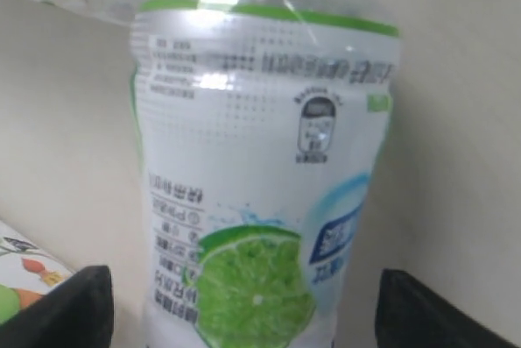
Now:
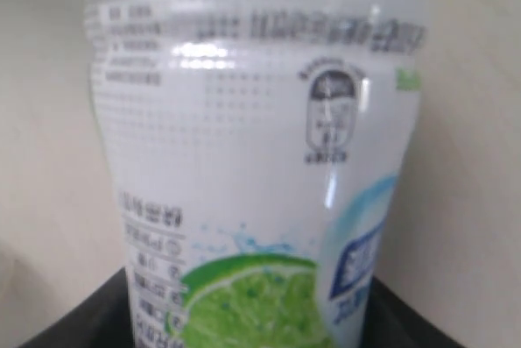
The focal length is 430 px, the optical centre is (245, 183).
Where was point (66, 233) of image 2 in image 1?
hidden
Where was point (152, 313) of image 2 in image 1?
moved
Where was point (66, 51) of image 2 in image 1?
hidden
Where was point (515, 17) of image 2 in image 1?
out of view
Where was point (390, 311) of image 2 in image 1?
on the gripper
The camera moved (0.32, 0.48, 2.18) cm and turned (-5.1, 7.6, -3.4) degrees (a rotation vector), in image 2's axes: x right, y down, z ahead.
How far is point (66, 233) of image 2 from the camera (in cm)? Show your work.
Match in image 1: hidden, so can't triangulate
Estimated depth ≈ 15.8 cm
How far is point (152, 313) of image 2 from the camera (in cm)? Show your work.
Match in image 1: it moved, so can't triangulate
Estimated depth ≈ 8.2 cm
